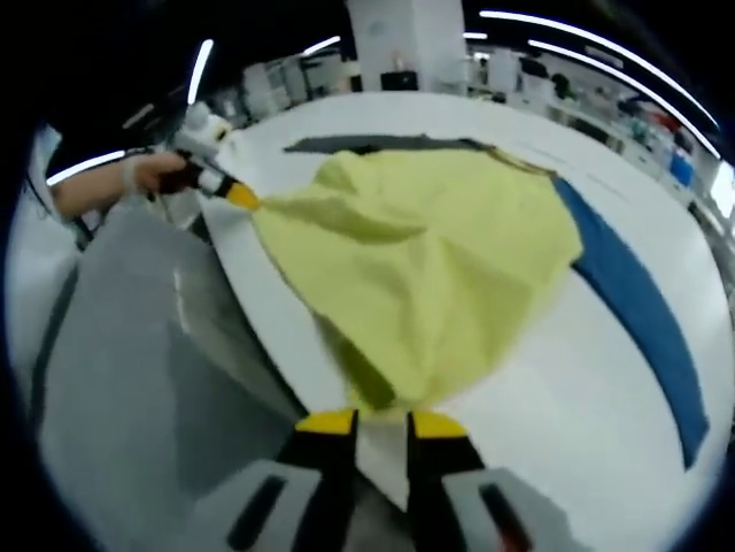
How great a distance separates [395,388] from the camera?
140mm

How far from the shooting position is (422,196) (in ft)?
0.854

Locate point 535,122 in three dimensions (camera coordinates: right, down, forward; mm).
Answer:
(551, -611, 536)

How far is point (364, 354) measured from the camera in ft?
0.519

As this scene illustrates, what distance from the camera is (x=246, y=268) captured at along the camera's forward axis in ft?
0.761

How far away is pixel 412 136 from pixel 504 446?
1.677ft

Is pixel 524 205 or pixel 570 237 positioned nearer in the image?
pixel 570 237

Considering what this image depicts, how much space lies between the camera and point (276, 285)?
0.209 m

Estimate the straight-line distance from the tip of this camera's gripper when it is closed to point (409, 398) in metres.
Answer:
0.012

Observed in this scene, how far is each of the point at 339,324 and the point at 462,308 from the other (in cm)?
9.1

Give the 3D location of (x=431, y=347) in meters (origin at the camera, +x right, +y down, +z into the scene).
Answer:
(0.035, 0.033, 0.153)

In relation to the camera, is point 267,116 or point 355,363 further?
point 267,116

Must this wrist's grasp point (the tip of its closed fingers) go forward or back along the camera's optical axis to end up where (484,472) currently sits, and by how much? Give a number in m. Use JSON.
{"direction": "back", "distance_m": 0.072}

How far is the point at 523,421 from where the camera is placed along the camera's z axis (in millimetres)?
116

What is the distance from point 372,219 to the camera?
229 millimetres

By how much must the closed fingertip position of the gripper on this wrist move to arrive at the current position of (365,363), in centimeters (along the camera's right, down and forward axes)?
(-1.9, -1.1, 2.8)

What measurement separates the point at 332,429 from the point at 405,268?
0.470 ft

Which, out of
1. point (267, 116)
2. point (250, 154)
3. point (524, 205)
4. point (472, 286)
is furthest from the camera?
point (267, 116)

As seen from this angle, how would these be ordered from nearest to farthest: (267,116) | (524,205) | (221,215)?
1. (524,205)
2. (221,215)
3. (267,116)

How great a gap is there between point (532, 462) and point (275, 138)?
915 mm

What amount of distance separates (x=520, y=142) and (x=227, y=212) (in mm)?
607

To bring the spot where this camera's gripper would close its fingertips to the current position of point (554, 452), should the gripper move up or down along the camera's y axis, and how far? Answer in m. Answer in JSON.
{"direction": "down", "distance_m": 0.043}

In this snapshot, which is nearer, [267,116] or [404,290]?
[404,290]

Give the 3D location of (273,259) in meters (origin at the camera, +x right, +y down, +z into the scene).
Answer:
(-0.108, -0.039, 0.232)

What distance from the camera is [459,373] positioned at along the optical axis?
0.142 m

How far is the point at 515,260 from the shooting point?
7.37 inches

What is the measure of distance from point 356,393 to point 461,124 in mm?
625
